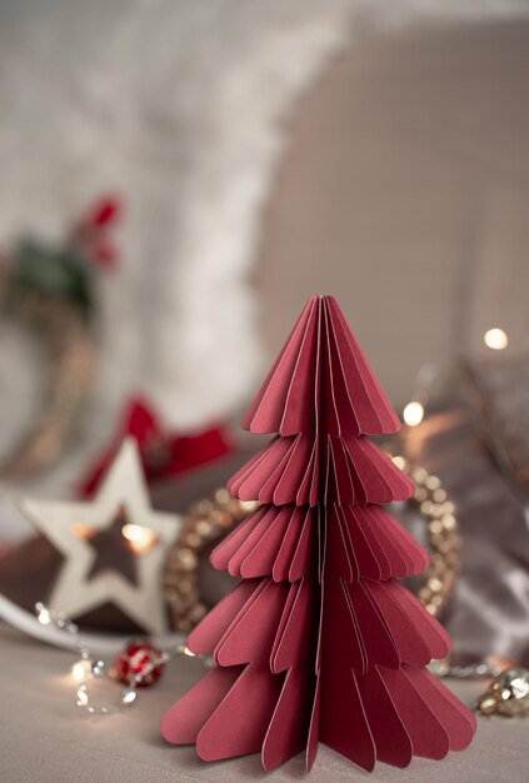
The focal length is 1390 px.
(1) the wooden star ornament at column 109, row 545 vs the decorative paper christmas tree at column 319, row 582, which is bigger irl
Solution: The bigger one is the decorative paper christmas tree.
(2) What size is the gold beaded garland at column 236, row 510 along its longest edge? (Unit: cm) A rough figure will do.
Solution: Estimated 15 centimeters.
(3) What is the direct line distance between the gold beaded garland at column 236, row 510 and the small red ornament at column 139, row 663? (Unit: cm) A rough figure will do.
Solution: About 10 centimeters, straight-line.
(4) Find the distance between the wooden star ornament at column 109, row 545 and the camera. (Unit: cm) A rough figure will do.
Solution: It's roughly 76 centimeters from the lens.
